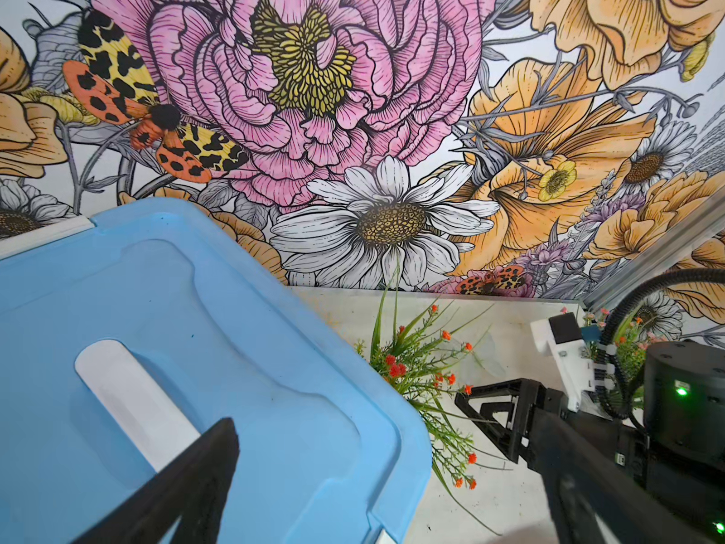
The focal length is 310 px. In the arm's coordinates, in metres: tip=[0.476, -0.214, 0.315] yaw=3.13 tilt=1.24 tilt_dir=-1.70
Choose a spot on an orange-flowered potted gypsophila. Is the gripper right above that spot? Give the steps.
Orange-flowered potted gypsophila: at (414, 361)
Going straight down, the gripper lands at: (324, 501)
Offset right in the picture ~ 0.075 m
Offset up in the picture ~ 0.107 m
Picture right, in the arm's axes = (cos(yaw), sin(yaw)) = (cos(3.13), sin(3.13)) = (-1.000, 0.012)
Picture up, in the arm's axes = (-sin(yaw), cos(yaw)) = (-0.012, -1.000)
Move = offset right * picture right + offset up * picture up = 0.075 * (-1.000, 0.012) + 0.107 * (-0.012, -1.000) = (-0.076, -0.106) m
New position = tip + move = (0.476, -0.214) + (-0.076, -0.106) = (0.400, -0.320) m
Length of the move = sqrt((-0.076)**2 + (-0.106)**2) = 0.130 m
Lined up (within 0.02 m)? 0.130 >= 0.02, so no
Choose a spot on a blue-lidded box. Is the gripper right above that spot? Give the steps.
Blue-lidded box: at (152, 282)
Going straight down, the gripper lands at: (324, 501)
Offset right in the picture ~ -0.151 m
Offset up in the picture ~ 0.123 m
Picture right, in the arm's axes = (cos(yaw), sin(yaw)) = (cos(3.13), sin(3.13)) = (-1.000, 0.012)
Picture up, in the arm's axes = (-sin(yaw), cos(yaw)) = (-0.012, -1.000)
Move = offset right * picture right + offset up * picture up = -0.151 * (-1.000, 0.012) + 0.123 * (-0.012, -1.000) = (0.150, -0.125) m
New position = tip + move = (0.476, -0.214) + (0.150, -0.125) = (0.626, -0.339) m
Length of the move = sqrt(0.150**2 + (-0.125)**2) = 0.195 m
Lined up (within 0.02 m)? 0.195 >= 0.02, so no
